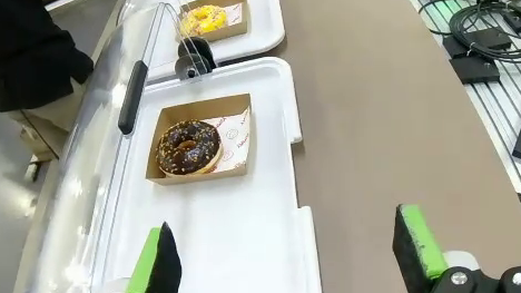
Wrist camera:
Prompt: How much is the width of the chocolate donut seen at column 189, row 146? No need to be exact.
Response: 89 mm

Prompt: Which is the more faraway one, the black handle seen at column 128, row 113 or the chocolate donut seen at column 189, row 146?
Response: the chocolate donut

